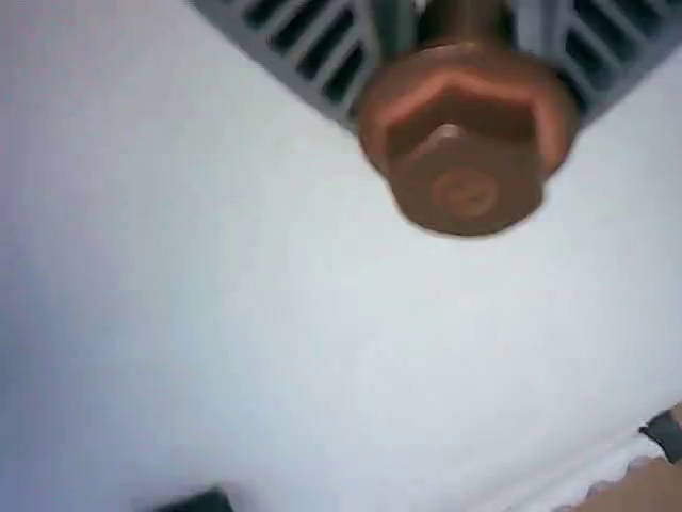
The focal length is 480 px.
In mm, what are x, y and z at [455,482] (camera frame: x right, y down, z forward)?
(66, 130, 278)

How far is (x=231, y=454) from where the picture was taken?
0.31m

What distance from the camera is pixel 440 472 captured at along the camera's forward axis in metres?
0.28

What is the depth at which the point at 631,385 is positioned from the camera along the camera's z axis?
268mm

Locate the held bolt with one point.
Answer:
[464,140]

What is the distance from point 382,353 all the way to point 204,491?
145 millimetres

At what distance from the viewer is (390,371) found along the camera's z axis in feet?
0.98

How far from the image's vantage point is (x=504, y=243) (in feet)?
0.97

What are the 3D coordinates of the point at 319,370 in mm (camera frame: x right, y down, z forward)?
(-14, 73, 310)

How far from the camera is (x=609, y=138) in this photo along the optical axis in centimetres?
28.9

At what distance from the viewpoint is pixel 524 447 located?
0.27 m

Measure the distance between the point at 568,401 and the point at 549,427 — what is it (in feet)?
0.06

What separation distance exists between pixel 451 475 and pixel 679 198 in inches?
8.09

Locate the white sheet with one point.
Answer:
(214, 268)

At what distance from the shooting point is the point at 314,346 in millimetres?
313
